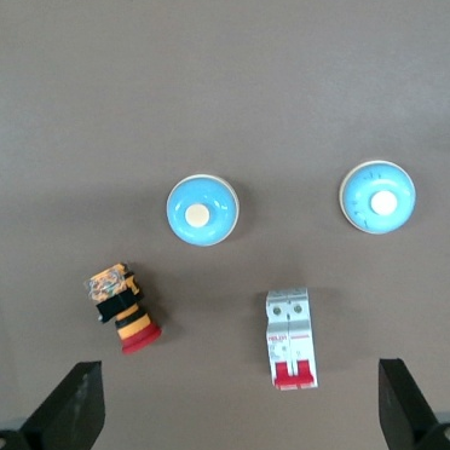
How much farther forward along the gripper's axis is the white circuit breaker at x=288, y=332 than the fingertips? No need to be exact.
20 cm

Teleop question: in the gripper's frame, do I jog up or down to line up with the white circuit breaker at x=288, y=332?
down

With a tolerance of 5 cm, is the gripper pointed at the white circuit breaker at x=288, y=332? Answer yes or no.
no

